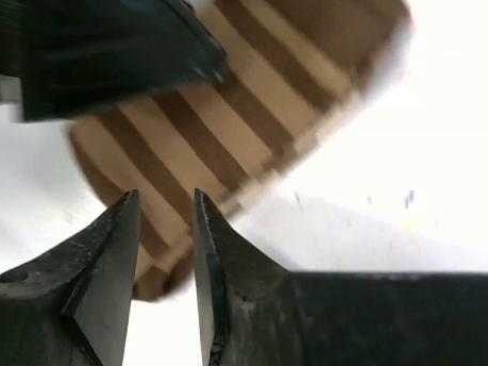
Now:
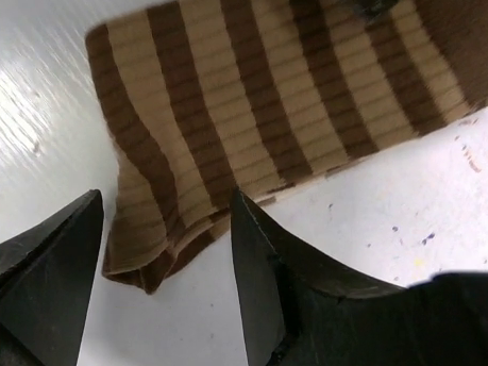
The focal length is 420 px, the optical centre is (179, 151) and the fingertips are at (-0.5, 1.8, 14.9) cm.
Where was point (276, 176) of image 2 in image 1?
[220, 185]
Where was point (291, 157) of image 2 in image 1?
[226, 166]
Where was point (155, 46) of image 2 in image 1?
[112, 135]
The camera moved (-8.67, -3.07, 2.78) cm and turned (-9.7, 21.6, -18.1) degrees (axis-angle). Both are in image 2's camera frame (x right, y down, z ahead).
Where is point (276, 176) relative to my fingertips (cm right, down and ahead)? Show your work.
Same point in image 1: (220, 185)
Lens distortion: small
Without the rotation = (220, 185) rotated by (9.7, -21.6, 18.1) degrees = (59, 100)
Shift in x = 59 − 276 = -217 px
Pixels from centre = 59 − 179 = -120 px
Depth = (focal length × move right − pixels from centre × move ahead) ÷ shift = (420 × (-8.67) − (-120) × 2.78) ÷ (-217) = (-3641.4 − (-333.6)) ÷ (-217) = -3307.8 ÷ (-217) = 15.2 cm
Right of the camera = (x − centre x) × depth ÷ focal length = (276 − 179) × 15.2 ÷ 420 = 3.5 cm
Down from the camera = (y − centre y) × depth ÷ focal length = (176 − 151) × 15.2 ÷ 420 = 0.9 cm
From the fingertips = (right, down, depth) − fingertips = (3.5, 0.9, 15.2) − (-0.5, 1.8, 14.9) = (4.0, -0.9, 0.3) cm
Between the fingers? maybe
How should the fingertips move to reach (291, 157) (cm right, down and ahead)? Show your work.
Same point in image 1: (226, 166)
Lens distortion: small
Without the rotation = (226, 166) rotated by (9.7, -21.6, 18.1) degrees = (71, 83)
Shift in x = 71 − 291 = -220 px
Pixels from centre = 71 − 179 = -108 px
Depth = (focal length × move right − pixels from centre × move ahead) ÷ shift = (420 × (-8.67) − (-108) × 2.78) ÷ (-220) = (-3641.4 − (-300.24)) ÷ (-220) = -3341.16 ÷ (-220) = 15.2 cm
Right of the camera = (x − centre x) × depth ÷ focal length = (291 − 179) × 15.2 ÷ 420 = 4.1 cm
Down from the camera = (y − centre y) × depth ÷ focal length = (157 − 151) × 15.2 ÷ 420 = 0.2 cm
From the fingertips = (right, down, depth) − fingertips = (4.1, 0.2, 15.2) − (-0.5, 1.8, 14.9) = (4.6, -1.6, 0.3) cm
Between the fingers? maybe
